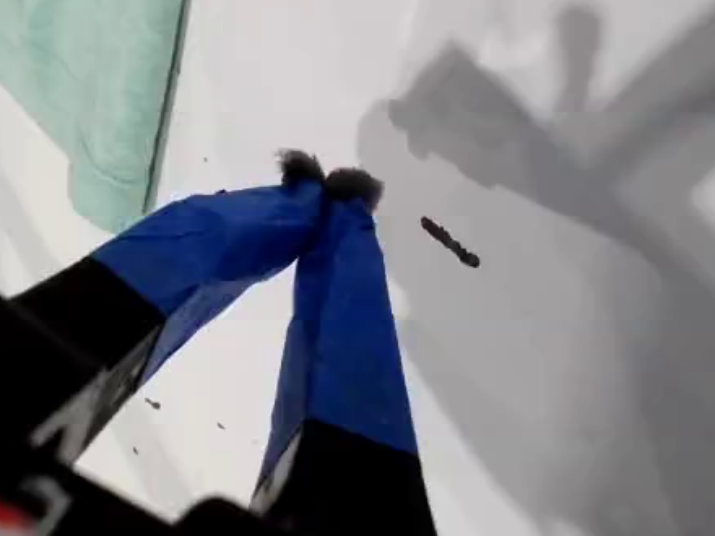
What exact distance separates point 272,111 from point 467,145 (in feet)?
0.191

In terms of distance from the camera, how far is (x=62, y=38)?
9.99 inches

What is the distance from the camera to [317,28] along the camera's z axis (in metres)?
0.161

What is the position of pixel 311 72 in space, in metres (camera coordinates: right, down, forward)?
(-0.010, -0.041, 0.166)

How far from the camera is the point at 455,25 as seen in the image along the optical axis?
0.134 metres

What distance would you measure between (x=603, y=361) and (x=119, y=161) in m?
0.164

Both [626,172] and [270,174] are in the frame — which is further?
[270,174]

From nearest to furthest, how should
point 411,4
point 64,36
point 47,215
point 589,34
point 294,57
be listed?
1. point 589,34
2. point 411,4
3. point 294,57
4. point 64,36
5. point 47,215

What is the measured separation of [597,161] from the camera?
0.122 metres

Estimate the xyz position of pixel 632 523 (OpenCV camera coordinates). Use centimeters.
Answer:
(4.7, 4.4, 14.0)

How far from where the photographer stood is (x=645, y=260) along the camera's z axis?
0.122 meters

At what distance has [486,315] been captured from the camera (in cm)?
14.9

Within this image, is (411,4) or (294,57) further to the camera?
(294,57)

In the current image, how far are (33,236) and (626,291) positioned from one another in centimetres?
28.8

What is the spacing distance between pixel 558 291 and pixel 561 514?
0.045 metres

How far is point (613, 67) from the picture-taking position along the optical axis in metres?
0.116

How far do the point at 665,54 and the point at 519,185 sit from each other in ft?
0.104

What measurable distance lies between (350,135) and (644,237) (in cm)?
6.5

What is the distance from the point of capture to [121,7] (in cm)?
21.2

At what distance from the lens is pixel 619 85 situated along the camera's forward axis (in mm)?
116

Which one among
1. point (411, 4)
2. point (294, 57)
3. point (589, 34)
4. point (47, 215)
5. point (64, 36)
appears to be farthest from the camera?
point (47, 215)

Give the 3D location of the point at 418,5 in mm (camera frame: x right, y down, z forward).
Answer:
(10, -45, 139)
